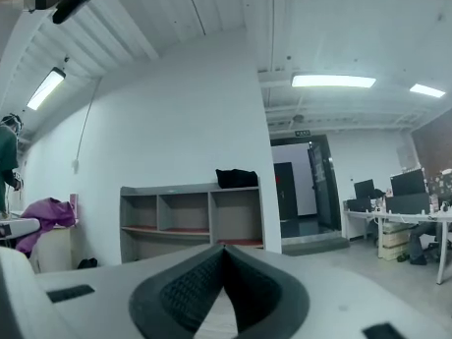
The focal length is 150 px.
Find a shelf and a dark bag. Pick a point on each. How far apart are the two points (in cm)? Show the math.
Shelf: pixel (194, 214), depth ≈ 87.4 cm
Dark bag: pixel (236, 178), depth ≈ 78.0 cm
Offset across the image ≈ 33.8 cm
Depth offset = 87.4 - 78.0 = 9.4 cm
Total distance = √(offset across the image² + depth offset²) = √(33.8² + 9.4²) = 35.1 cm
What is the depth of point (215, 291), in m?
0.09
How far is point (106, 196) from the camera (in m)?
1.06
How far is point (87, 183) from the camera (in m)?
1.16
